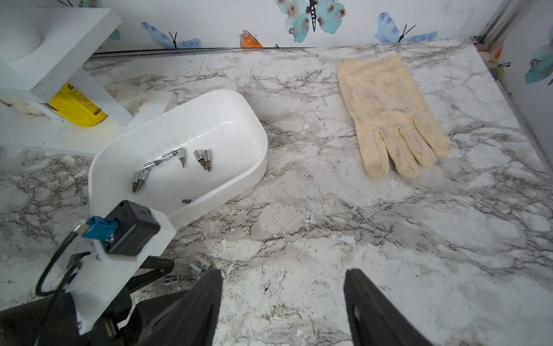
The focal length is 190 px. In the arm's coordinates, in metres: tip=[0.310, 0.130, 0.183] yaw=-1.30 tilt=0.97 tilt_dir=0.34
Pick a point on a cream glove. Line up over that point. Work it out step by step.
Cream glove: pixel (396, 125)
Where the gripper would land: (291, 284)
Offset right in the picture ~ 0.179 m
Offset up in the picture ~ 0.217 m
Picture right, in the arm's axes = (cos(yaw), sin(yaw)) = (cos(-1.30), sin(-1.30)) = (0.267, -0.964)
Picture up, in the arm's axes = (-sin(yaw), cos(yaw)) = (0.964, 0.267)
Move = offset right * picture right + offset up * picture up = 0.179 * (0.267, -0.964) + 0.217 * (0.964, 0.267) = (0.257, -0.115) m
Goal = tip + move = (0.310, 0.130) + (0.257, -0.115) = (0.567, 0.015) m
Length of the move = sqrt(0.257**2 + (-0.115)**2) = 0.282 m
Already lined up (within 0.02 m)? 0.282 >= 0.02, so no
